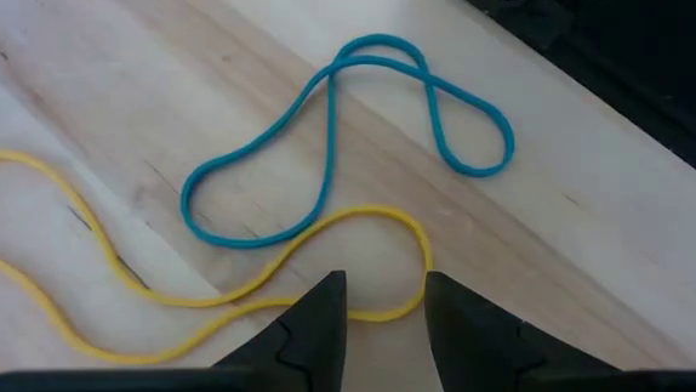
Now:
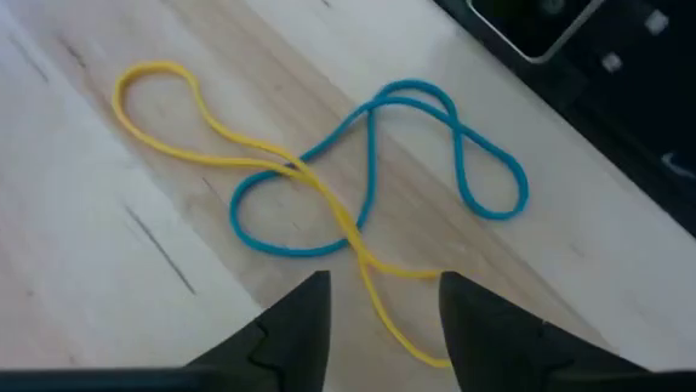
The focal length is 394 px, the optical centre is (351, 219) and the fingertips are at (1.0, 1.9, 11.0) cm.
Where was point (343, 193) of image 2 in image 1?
[309, 166]
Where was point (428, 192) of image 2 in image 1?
[404, 156]
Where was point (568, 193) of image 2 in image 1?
[559, 139]
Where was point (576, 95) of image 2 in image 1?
[560, 33]
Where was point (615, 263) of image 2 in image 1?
[616, 209]
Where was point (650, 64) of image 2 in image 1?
out of view
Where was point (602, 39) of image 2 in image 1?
out of view
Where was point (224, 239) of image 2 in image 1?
[181, 230]
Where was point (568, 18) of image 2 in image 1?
out of view
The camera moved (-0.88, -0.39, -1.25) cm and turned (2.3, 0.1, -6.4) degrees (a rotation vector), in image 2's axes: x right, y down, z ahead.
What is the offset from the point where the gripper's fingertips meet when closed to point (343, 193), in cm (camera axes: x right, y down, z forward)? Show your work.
In image 1: (309, 166)
Lens distortion: small
Corrected for the turn = (309, 166) rotated by (-2.3, -0.1, 6.4) degrees = (314, 178)
Parallax in x = 314 - 343 = -29 px
Pixels from centre = 314 - 351 = -37 px
Depth = (focal length × move right - pixels from centre × move ahead) / parallax = (394 × (-0.88) - (-37) × (-1.25)) / (-29) = (-346.72 - 46.25) / (-29) = -392.97 / (-29) = 13.6 cm
Right of the camera = (x - centre x) × depth / focal length = (343 - 351) × 13.6 / 394 = -0.3 cm
Down from the camera = (y - centre y) × depth / focal length = (193 - 219) × 13.6 / 394 = -0.9 cm
From the fingertips = (right, down, depth) - fingertips = (-0.3, -0.9, 13.6) - (1.0, 1.9, 11.0) = (-1.3, -2.8, 2.6) cm
If I closed now, would that point be between the fingertips? no
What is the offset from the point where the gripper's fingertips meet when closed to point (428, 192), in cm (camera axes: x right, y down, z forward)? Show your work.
In image 1: (404, 156)
Lens distortion: small
Corrected for the turn = (404, 156) rotated by (-2.3, -0.1, 6.4) degrees = (409, 178)
Parallax in x = 409 - 428 = -19 px
Pixels from centre = 409 - 351 = 58 px
Depth = (focal length × move right - pixels from centre × move ahead) / parallax = (394 × (-0.88) - 58 × (-1.25)) / (-19) = (-346.72 - (-72.5)) / (-19) = -274.22 / (-19) = 14.4 cm
Right of the camera = (x - centre x) × depth / focal length = (428 - 351) × 14.4 / 394 = 2.8 cm
Down from the camera = (y - centre y) × depth / focal length = (192 - 219) × 14.4 / 394 = -1.0 cm
From the fingertips = (right, down, depth) - fingertips = (2.8, -1.0, 14.4) - (1.0, 1.9, 11.0) = (1.8, -2.9, 3.4) cm
If I closed now, would that point be between the fingertips? no
